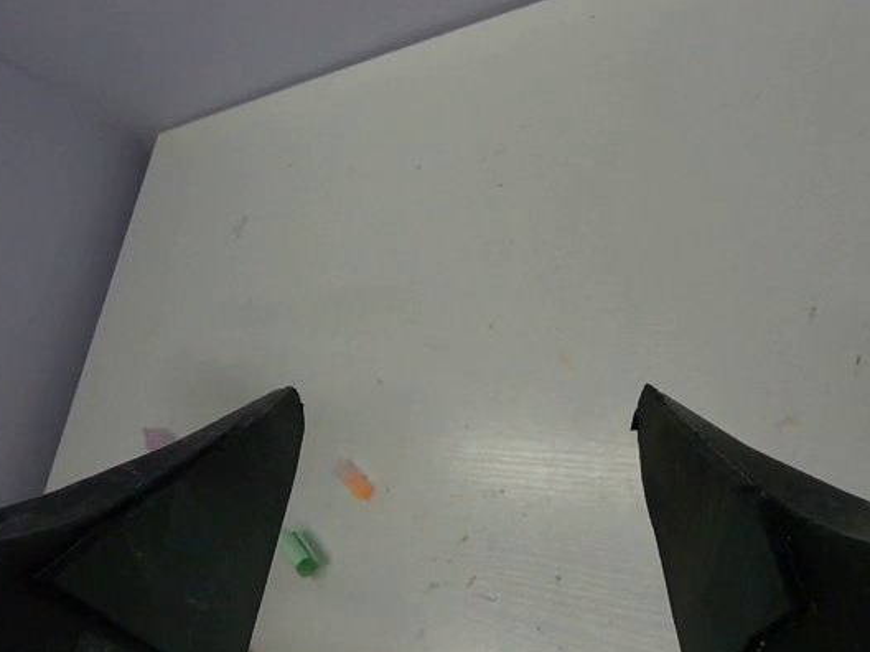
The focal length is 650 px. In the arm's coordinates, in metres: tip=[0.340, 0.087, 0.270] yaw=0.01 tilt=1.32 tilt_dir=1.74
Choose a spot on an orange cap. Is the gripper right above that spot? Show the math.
Orange cap: at (355, 481)
Where the gripper would land: (740, 516)
Error right in the picture ≈ -0.283 m
Error up in the picture ≈ 0.043 m
Picture right, in the arm's axes = (cos(yaw), sin(yaw)) = (cos(0.01), sin(0.01)) = (1.000, 0.010)
Picture up, in the arm's axes = (-sin(yaw), cos(yaw)) = (-0.010, 1.000)
Move = error right * picture right + error up * picture up = -0.283 * (1.000, 0.010) + 0.043 * (-0.010, 1.000) = (-0.283, 0.040) m
New position = tip + move = (0.340, 0.087) + (-0.283, 0.040) = (0.057, 0.127) m
Length of the move = sqrt((-0.283)^2 + 0.040^2) = 0.286 m
Lined up (within 0.02 m)? 0.286 >= 0.02, so no
